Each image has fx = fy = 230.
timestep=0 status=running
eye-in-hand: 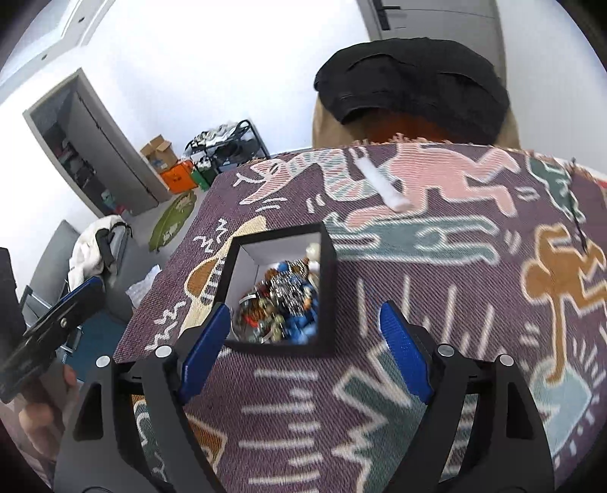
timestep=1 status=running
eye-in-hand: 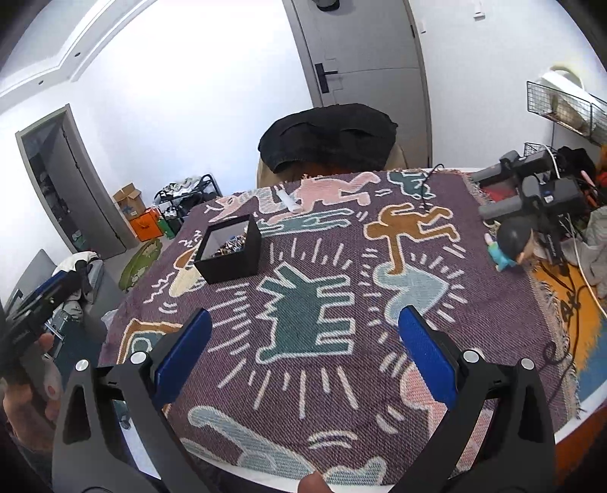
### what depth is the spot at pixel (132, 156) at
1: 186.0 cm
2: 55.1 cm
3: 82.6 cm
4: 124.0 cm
1

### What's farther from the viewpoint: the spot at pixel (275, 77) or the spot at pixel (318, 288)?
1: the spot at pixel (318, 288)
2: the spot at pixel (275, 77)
2

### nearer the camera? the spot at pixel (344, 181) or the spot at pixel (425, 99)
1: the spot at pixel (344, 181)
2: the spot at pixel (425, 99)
1

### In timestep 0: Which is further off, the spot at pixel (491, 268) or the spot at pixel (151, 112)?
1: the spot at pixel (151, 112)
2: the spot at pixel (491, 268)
1

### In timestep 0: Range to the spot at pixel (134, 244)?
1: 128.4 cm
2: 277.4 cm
1

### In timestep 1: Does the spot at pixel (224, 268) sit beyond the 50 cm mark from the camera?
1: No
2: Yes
1

